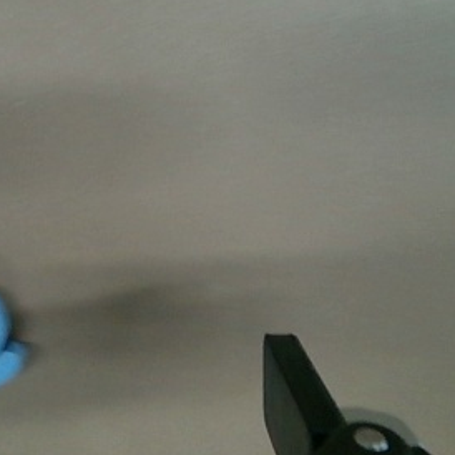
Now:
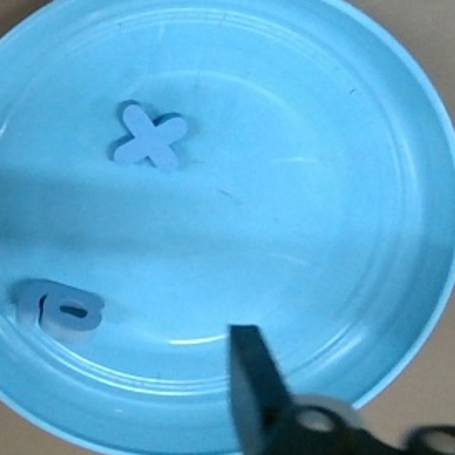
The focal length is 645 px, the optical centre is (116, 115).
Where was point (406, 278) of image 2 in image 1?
out of view
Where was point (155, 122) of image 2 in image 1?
out of view
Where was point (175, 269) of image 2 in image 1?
out of view
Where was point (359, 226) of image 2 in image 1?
out of view
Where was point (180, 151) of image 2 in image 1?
out of view
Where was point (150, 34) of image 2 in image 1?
out of view
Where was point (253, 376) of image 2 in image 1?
on the gripper
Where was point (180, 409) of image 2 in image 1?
out of view
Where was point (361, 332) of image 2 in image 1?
out of view
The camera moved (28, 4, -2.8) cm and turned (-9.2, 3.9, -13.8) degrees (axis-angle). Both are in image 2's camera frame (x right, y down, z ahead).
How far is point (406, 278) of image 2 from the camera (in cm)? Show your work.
Match in image 1: out of view, so can't triangulate
Estimated depth: about 24.5 cm
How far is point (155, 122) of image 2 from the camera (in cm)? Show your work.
Match in image 1: out of view, so can't triangulate
Estimated depth: about 24.1 cm
